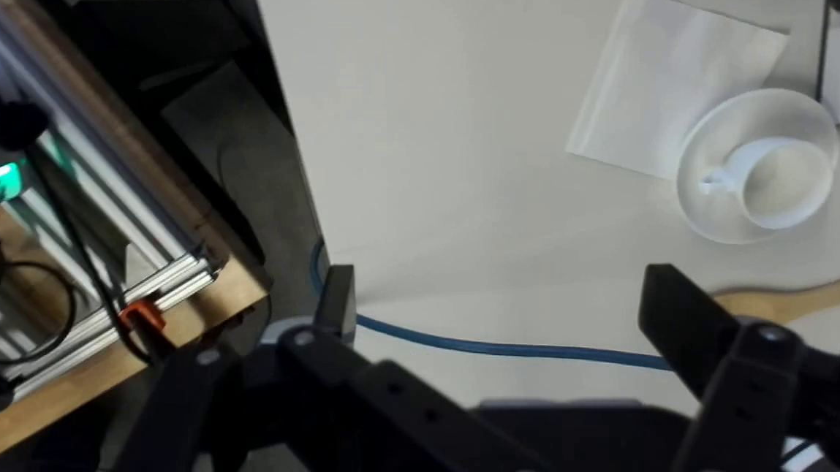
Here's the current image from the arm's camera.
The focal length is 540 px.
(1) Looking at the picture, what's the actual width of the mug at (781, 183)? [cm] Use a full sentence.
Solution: Side to side, the width of the mug at (781, 183) is about 8.0 cm.
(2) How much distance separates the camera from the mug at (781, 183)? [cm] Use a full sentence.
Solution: From where the picture was taken, the mug at (781, 183) is about 41.2 cm away.
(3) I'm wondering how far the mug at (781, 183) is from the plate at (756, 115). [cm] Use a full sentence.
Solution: The vector from the plate at (756, 115) to the mug at (781, 183) has a length of 6.1 cm.
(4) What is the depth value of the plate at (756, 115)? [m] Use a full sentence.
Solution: The plate at (756, 115) appears at a camera distance of 0.394 m.
